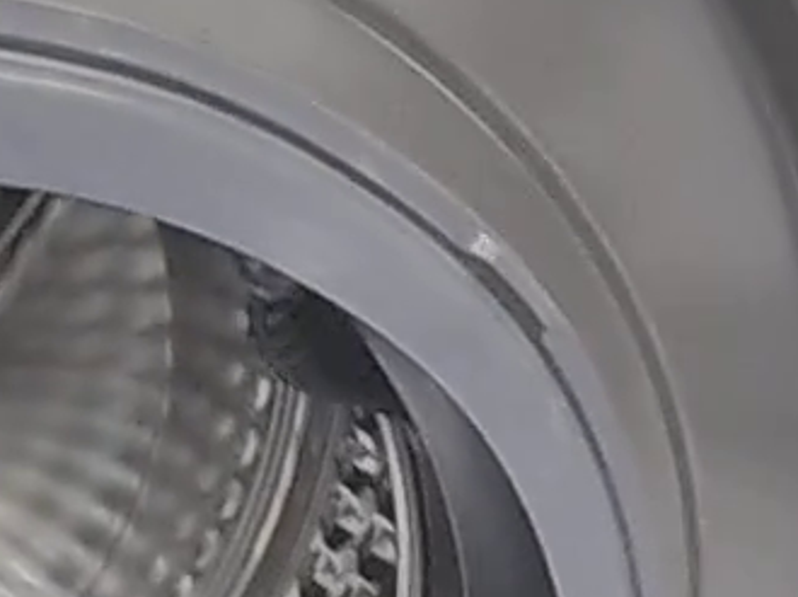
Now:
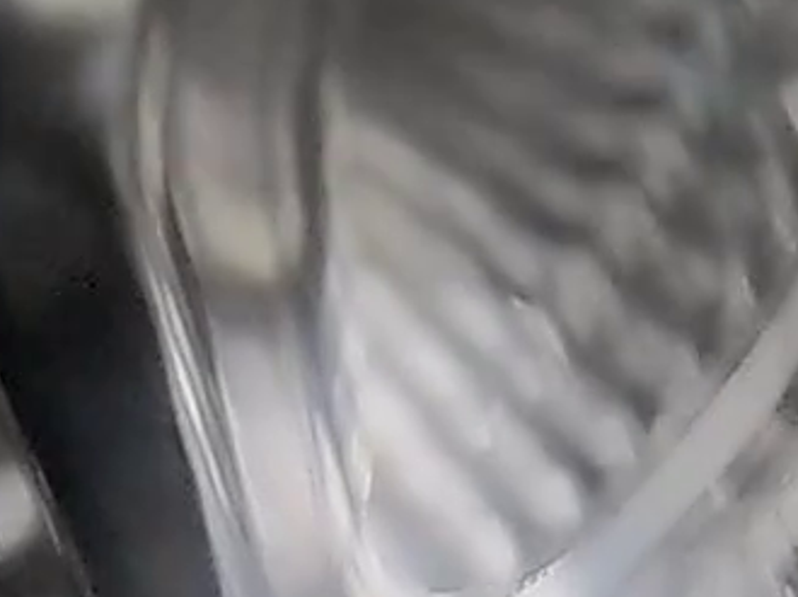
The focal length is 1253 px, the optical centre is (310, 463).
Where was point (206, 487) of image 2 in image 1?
out of view
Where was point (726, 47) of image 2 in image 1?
[157, 404]
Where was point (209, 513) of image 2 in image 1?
out of view
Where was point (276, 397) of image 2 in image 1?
out of view
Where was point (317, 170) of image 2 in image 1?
out of view
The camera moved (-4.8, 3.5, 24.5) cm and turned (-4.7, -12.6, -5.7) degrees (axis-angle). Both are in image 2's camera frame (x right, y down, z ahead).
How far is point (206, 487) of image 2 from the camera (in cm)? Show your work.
Same point in image 1: out of view, so can't triangulate
Depth: about 27.0 cm
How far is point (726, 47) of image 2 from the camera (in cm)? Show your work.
Same point in image 1: (157, 404)
Lens distortion: too large to triangulate
Depth: about 30.4 cm
